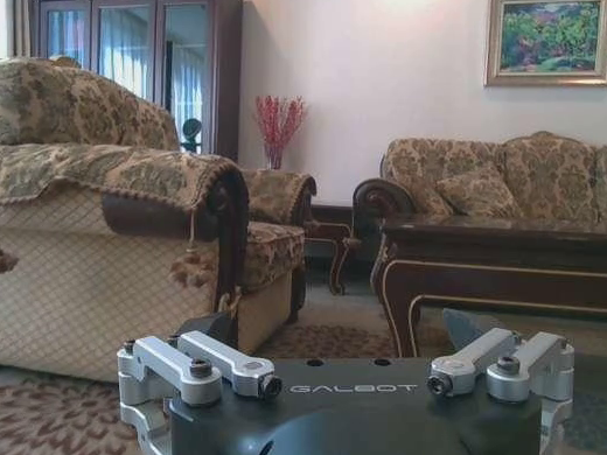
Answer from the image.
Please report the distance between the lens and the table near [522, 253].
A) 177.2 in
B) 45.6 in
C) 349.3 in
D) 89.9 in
B

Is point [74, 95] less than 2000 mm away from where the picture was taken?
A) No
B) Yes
B

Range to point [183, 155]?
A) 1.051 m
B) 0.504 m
A

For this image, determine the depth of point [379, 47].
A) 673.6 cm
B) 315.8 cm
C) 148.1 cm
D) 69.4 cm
B

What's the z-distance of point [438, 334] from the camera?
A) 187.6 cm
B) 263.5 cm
A

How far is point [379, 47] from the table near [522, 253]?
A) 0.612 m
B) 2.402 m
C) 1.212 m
B

